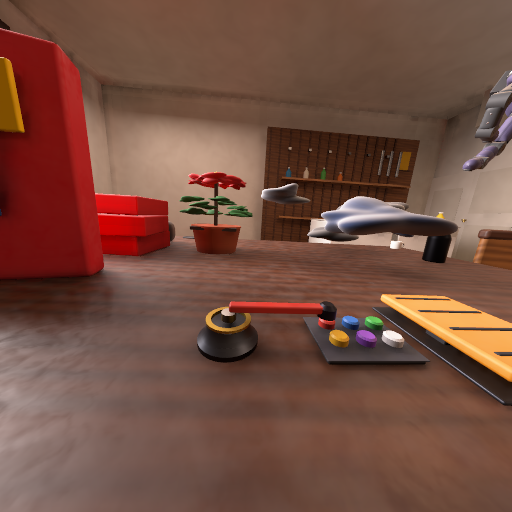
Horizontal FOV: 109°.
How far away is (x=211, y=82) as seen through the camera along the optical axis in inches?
120.67

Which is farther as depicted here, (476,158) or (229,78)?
(229,78)

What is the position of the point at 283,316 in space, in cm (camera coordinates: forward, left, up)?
(38.1, -5.7, -12.6)

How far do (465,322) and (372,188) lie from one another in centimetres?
414.6

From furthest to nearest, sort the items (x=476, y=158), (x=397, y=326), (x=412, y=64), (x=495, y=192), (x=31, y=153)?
(x=495, y=192)
(x=412, y=64)
(x=31, y=153)
(x=397, y=326)
(x=476, y=158)

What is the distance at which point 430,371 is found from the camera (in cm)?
25.9

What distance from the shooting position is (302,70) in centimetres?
270.9

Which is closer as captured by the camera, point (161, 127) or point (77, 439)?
point (77, 439)

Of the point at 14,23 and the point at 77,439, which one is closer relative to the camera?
the point at 77,439

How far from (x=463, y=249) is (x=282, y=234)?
325.5 centimetres

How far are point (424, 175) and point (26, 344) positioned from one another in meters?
5.75

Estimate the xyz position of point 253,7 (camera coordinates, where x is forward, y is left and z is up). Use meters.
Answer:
(1.925, 0.026, 2.618)

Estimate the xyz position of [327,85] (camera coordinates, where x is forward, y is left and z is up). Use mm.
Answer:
(2983, -1167, 2783)

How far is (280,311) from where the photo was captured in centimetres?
28.7

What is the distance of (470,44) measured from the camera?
2.18m

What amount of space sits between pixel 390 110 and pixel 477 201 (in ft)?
7.45

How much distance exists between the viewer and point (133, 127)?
3441 millimetres

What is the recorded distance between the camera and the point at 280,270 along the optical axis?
70.9 centimetres

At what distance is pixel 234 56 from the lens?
8.318 feet

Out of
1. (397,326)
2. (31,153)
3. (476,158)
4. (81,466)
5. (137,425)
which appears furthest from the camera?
(31,153)

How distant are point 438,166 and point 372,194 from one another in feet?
5.51

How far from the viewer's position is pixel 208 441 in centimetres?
16.6

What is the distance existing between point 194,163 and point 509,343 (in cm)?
421.6
